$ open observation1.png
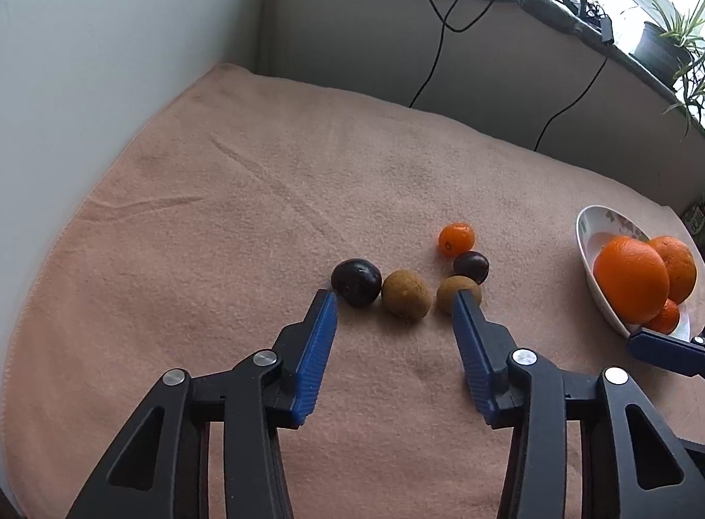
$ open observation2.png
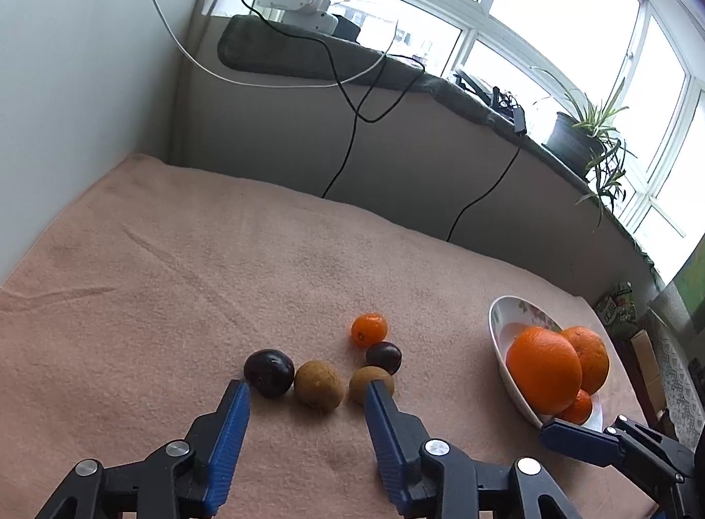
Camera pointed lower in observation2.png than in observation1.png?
no

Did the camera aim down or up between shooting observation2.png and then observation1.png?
down

